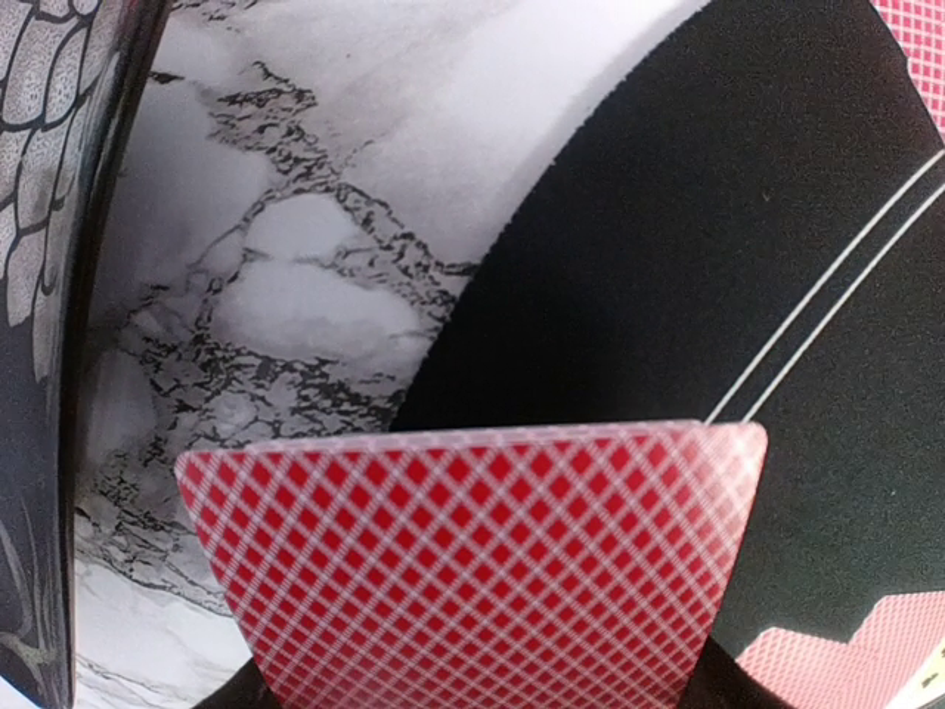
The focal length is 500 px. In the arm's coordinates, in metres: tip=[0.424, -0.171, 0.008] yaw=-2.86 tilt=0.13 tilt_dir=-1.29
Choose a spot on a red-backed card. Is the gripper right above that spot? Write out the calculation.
Red-backed card: pixel (526, 567)
Where the gripper would land: (486, 621)
Error right in the picture ≈ 0.004 m
Error up in the picture ≈ 0.044 m
Picture right, in the arm's axes = (cos(yaw), sin(yaw)) = (cos(-2.86), sin(-2.86)) = (-0.961, -0.278)
Picture up, in the arm's axes = (-sin(yaw), cos(yaw)) = (0.278, -0.961)
Move = error right · picture right + error up · picture up = 0.004 · (-0.961, -0.278) + 0.044 · (0.278, -0.961) = (0.008, -0.043) m
New position = tip + move = (0.424, -0.171) + (0.008, -0.043) = (0.432, -0.214) m
Distance to move = √(0.008² + (-0.043)²) = 0.044 m
Lined up (within 0.02 m)? 0.044 ≥ 0.02, so no
